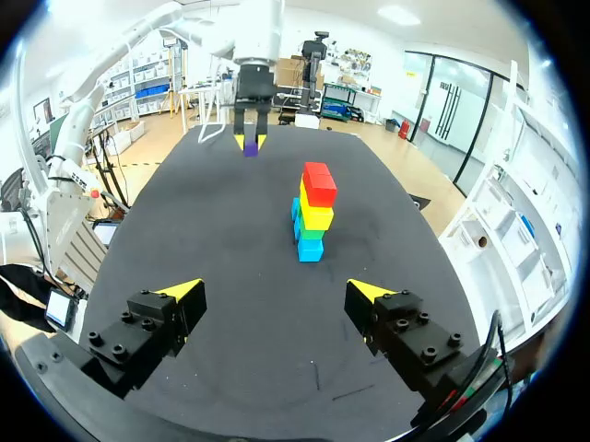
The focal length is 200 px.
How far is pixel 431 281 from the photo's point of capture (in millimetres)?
266

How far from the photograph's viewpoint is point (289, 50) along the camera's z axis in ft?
9.337

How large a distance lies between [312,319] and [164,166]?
1.607ft

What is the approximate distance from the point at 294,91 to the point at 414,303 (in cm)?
387.7

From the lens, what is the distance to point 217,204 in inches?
13.95

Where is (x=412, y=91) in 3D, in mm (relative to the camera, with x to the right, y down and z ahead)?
(3115, -2957, 3195)

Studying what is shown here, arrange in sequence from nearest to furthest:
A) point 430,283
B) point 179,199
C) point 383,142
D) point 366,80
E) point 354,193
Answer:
1. point 430,283
2. point 179,199
3. point 354,193
4. point 383,142
5. point 366,80

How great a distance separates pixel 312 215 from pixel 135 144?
3.160 meters

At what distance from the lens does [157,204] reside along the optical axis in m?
0.335

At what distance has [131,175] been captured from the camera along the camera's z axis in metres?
1.628

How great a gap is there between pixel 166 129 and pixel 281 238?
10.773ft

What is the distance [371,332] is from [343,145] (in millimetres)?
660

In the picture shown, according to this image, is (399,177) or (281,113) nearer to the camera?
(399,177)

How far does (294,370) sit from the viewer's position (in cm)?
17.0

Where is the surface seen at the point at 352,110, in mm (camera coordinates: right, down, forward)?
(1570, -2334, 3745)

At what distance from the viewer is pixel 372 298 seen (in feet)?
0.248

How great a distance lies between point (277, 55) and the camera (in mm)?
294

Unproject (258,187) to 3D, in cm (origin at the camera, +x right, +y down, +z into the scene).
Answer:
(-5.1, -5.7, 40.4)

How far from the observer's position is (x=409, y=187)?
80.15 inches

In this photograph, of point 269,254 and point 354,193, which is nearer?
point 269,254

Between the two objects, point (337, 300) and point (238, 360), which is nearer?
point (238, 360)

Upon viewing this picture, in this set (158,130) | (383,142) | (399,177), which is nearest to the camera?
(399,177)

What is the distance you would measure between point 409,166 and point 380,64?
2.802 m
